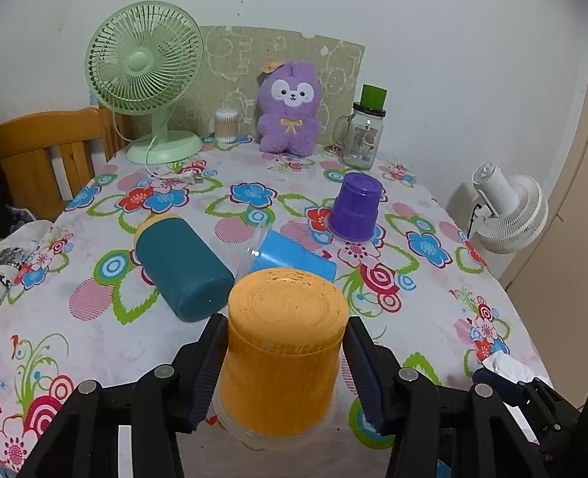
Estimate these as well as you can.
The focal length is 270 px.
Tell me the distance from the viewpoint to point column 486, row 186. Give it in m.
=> 0.626 metres.
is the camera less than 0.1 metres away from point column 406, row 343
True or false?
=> False.
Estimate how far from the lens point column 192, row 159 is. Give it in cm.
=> 50.8 centimetres.
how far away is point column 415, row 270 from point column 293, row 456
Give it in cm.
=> 27.4 centimetres.
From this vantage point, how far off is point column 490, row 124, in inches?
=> 26.2 inches.
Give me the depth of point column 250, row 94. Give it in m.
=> 0.577 metres.
